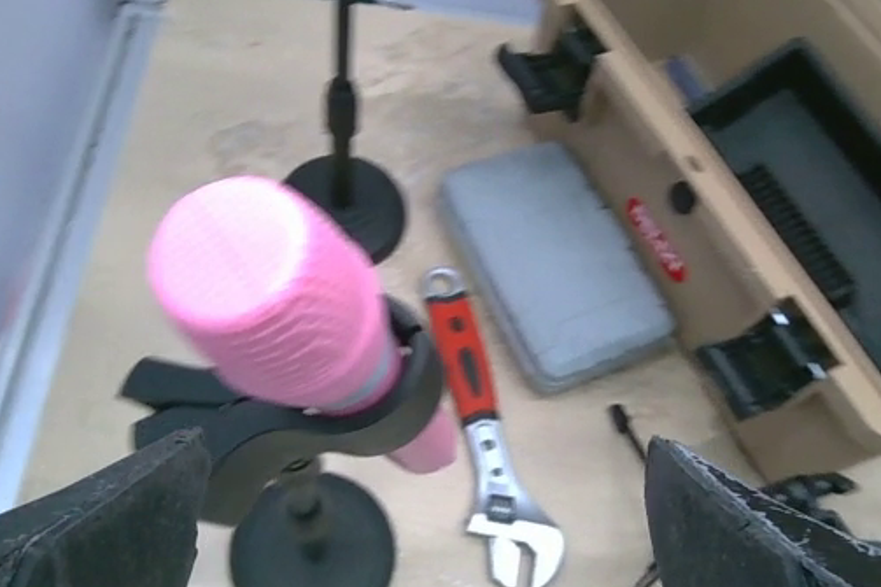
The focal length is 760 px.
Question: To slide the clip stand seen at (274, 451) away from the centre of the photo, which side of it should you push on, left or right?
Answer: Right

Question: Poking the clip stand seen at (274, 451) so it moves away from the image's vertical centre line: left or right side?
Answer: Right

